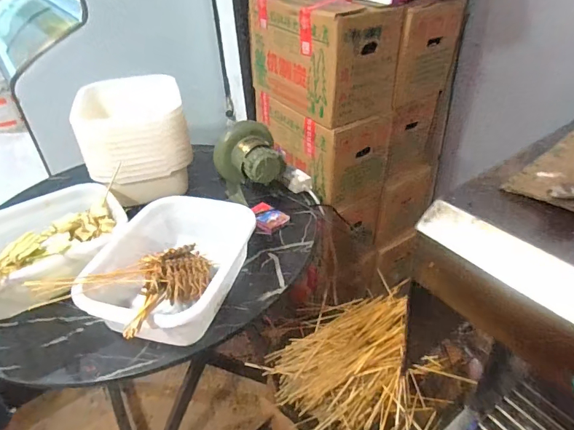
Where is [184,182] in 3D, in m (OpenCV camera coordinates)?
(-0.252, -0.079, 1.028)

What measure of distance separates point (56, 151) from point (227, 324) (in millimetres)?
1300

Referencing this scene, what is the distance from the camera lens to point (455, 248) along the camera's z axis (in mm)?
410

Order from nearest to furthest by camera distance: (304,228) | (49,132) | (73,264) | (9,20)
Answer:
(73,264)
(304,228)
(49,132)
(9,20)

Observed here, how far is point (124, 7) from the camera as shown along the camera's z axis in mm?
1526

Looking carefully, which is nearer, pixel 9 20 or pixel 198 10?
pixel 198 10

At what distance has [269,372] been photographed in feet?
3.375

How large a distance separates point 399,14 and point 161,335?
0.904 metres

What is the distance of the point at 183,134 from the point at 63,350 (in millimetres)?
498

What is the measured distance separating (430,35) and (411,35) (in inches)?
2.95

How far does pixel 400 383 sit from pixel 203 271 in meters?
0.607

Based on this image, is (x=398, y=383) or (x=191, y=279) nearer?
(x=191, y=279)

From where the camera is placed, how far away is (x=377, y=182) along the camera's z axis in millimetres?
1336

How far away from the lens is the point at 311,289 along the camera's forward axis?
1.249m

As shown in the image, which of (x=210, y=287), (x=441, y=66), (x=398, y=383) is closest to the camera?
(x=210, y=287)

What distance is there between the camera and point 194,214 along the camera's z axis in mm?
894

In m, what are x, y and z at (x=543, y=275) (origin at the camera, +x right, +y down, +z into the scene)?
(0.230, 0.054, 0.362)

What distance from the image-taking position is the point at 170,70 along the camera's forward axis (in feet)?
5.825

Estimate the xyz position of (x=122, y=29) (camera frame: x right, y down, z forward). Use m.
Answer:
(-0.619, -0.702, 1.576)

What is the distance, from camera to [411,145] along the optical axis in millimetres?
1349

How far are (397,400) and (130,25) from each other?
5.147 ft

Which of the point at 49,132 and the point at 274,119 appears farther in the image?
the point at 49,132

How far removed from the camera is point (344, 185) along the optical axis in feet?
4.094
